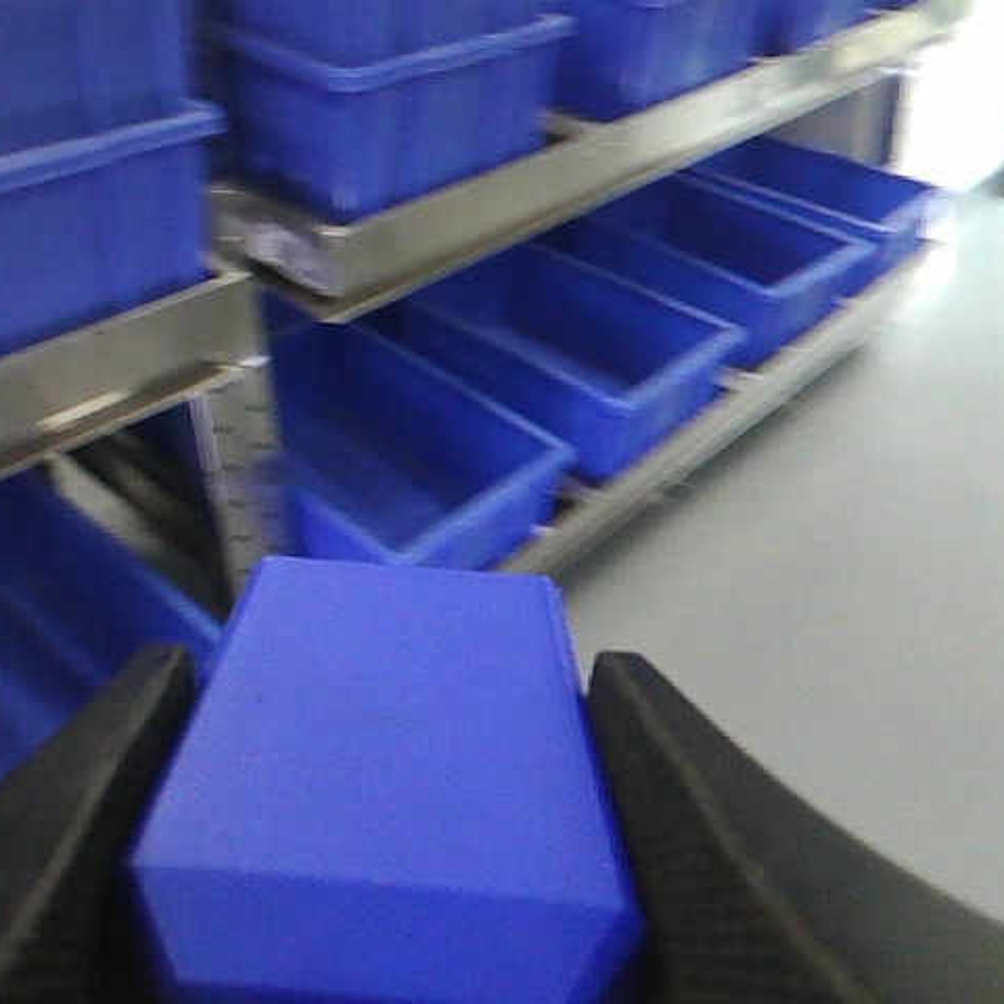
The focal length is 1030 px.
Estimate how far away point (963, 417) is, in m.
2.144
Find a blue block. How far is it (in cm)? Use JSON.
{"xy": [379, 825], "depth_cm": 9.2}
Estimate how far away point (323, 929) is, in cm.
8.5
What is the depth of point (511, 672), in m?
0.117
